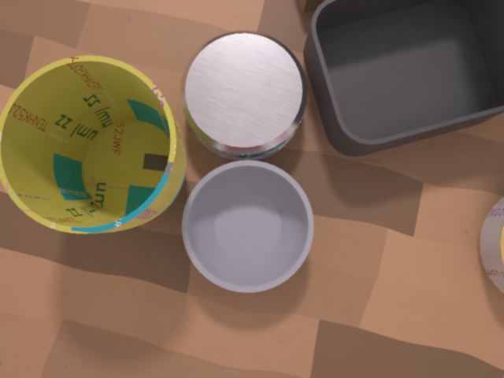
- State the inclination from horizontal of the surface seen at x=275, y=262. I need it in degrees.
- 49 degrees.
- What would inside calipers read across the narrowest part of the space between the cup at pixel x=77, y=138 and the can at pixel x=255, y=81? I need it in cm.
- 0.9 centimetres.
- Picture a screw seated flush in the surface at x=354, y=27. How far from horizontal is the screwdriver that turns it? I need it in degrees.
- 90 degrees.
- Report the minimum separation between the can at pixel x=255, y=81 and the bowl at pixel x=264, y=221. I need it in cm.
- 0.4 centimetres.
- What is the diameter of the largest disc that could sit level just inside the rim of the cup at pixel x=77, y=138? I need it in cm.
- 8.5 centimetres.
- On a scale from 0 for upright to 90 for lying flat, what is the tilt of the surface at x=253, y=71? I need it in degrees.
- 90 degrees.
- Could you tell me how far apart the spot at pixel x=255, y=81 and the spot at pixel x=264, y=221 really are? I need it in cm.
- 9.6 centimetres.
